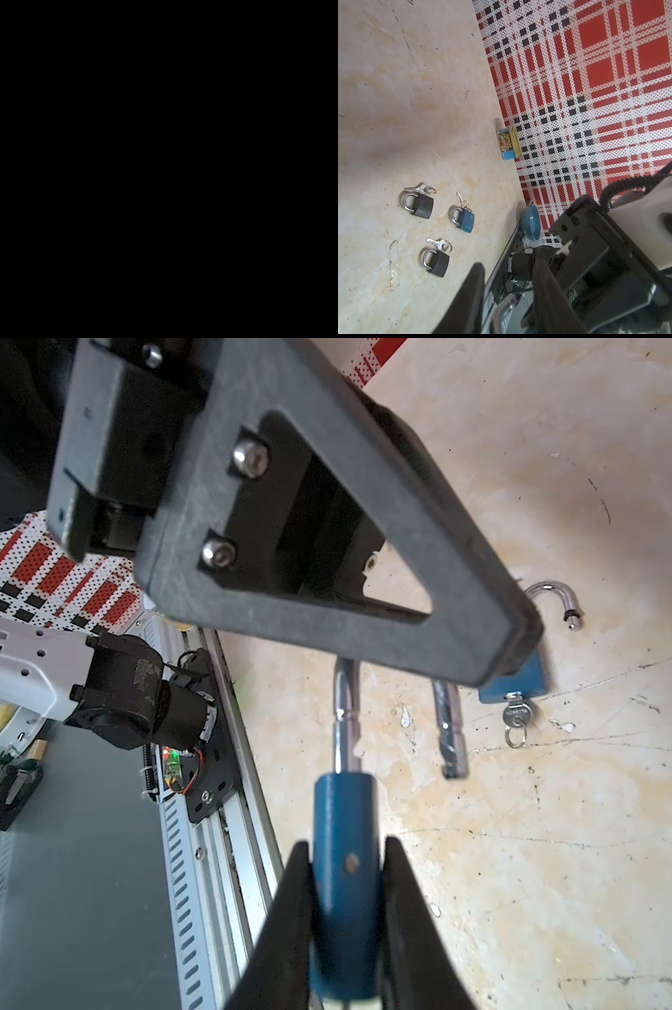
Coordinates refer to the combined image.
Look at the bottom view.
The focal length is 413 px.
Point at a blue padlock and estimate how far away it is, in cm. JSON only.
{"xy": [344, 886], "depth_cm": 7.4}
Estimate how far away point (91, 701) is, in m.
0.351
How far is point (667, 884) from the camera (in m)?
0.215
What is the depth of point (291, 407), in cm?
8.0
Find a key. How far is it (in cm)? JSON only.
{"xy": [517, 714], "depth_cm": 28.3}
